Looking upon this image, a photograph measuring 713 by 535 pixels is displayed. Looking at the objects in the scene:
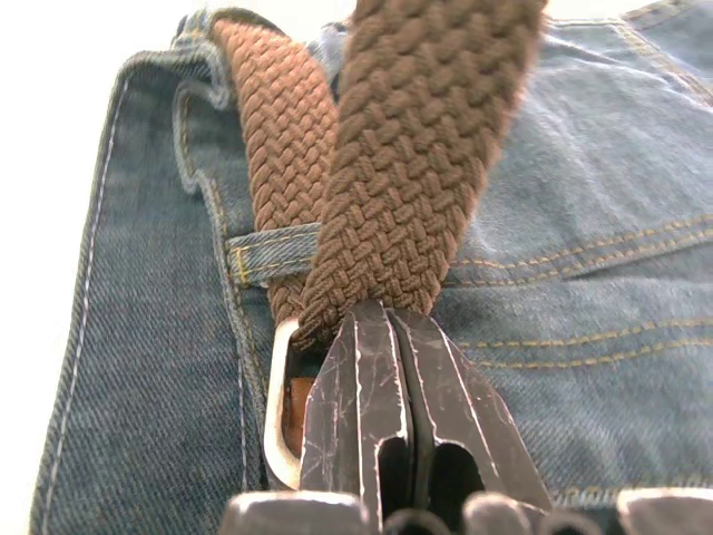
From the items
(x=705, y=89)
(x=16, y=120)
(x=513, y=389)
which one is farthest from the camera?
(x=705, y=89)

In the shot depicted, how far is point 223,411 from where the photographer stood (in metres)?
0.098

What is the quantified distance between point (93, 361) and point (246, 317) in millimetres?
37

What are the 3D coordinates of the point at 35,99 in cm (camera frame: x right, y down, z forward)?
(-11.9, -6.1, 16.1)

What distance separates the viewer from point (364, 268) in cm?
8.8

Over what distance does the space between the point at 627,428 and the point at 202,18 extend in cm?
15.3

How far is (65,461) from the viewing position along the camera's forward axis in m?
0.089

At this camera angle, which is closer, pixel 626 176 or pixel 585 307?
pixel 585 307

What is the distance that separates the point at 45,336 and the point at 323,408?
0.084 m

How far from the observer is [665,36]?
236 millimetres

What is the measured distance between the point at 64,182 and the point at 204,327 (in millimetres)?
74

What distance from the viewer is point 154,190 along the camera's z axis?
0.135 m

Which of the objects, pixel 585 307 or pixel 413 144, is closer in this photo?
pixel 413 144

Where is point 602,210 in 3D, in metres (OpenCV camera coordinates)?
(0.086, -0.018, 0.149)

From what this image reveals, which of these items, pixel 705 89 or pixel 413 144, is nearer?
pixel 413 144

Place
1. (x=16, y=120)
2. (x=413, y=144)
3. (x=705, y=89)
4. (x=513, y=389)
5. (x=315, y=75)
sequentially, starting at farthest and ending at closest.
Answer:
(x=705, y=89) → (x=16, y=120) → (x=315, y=75) → (x=513, y=389) → (x=413, y=144)

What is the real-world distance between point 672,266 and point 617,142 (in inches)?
2.54

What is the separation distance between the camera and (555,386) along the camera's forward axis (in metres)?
0.103

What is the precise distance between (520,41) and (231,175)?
93mm

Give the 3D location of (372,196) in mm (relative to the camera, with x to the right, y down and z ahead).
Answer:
(3, -12, 81)

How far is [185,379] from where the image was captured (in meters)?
0.102

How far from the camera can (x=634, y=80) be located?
0.667 feet

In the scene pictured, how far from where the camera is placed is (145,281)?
11.7 centimetres
